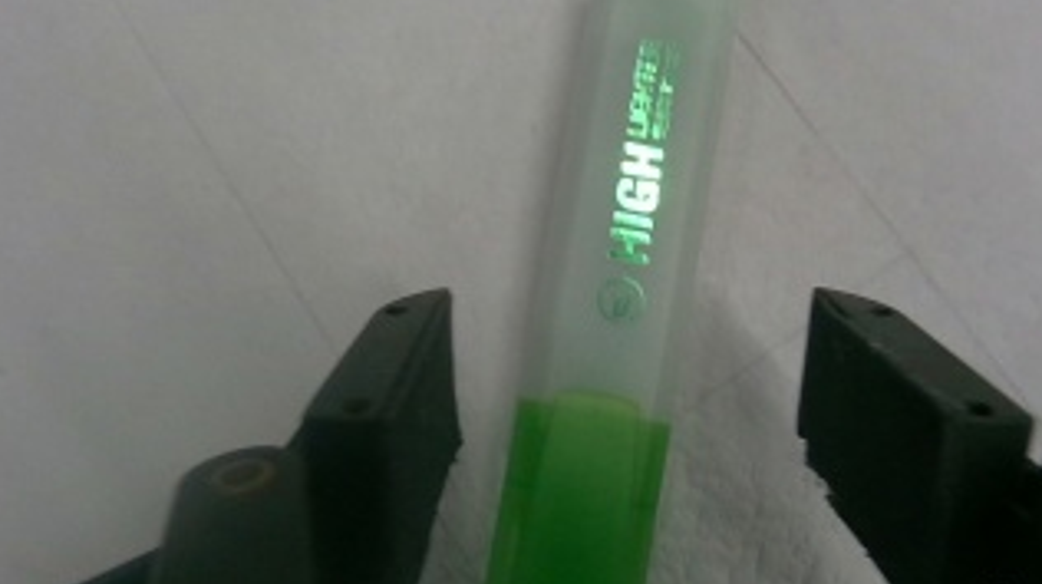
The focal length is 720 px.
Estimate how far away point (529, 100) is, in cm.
12.8
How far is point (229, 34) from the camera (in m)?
0.130
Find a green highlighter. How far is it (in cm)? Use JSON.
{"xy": [578, 503], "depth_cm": 10.4}
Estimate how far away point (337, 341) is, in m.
0.122
